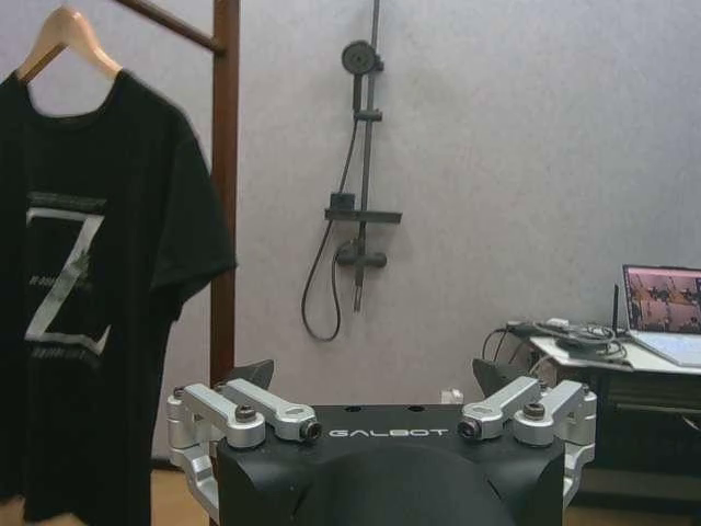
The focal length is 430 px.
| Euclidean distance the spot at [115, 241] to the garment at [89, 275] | 6 cm |
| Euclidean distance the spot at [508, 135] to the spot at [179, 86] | 127 cm |
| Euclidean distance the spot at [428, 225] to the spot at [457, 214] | 12 cm |
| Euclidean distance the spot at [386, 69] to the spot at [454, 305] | 93 cm |
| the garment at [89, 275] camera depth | 60 cm |
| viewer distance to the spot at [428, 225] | 166 cm |
